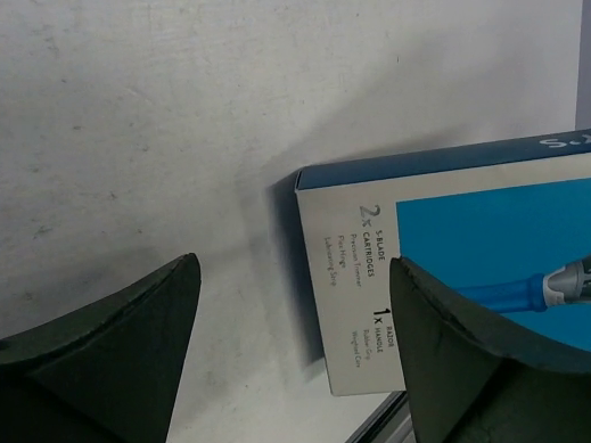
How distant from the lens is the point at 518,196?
0.597ft

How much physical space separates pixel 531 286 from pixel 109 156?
18.2cm

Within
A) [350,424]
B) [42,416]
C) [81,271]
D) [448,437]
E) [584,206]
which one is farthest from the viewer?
[350,424]

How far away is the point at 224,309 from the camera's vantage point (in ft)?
0.648

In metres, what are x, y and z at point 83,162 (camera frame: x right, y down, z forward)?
(-0.068, -0.019, 0.146)

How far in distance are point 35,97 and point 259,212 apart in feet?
0.321

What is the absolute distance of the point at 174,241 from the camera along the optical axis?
0.175 meters

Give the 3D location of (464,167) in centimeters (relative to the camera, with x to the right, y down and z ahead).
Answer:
(6.9, -2.2, 18.1)

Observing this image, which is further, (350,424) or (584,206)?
(350,424)

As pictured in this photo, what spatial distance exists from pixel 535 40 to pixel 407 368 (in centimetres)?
41.4

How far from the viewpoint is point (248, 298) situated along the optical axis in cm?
20.7

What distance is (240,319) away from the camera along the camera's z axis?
8.07 inches

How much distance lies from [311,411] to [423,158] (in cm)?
15.3

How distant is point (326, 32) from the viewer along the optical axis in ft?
0.705

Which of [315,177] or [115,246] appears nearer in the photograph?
[115,246]

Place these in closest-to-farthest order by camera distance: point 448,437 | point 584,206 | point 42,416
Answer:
point 42,416 → point 448,437 → point 584,206

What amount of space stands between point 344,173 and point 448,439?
0.131 m

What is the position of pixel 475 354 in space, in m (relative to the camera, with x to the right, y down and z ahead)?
(0.030, 0.022, 0.074)

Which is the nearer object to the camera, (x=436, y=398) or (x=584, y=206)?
(x=436, y=398)

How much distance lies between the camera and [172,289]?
0.120 meters

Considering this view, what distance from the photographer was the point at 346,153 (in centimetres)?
24.0

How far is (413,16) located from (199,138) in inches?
6.65

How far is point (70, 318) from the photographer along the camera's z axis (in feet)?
0.306
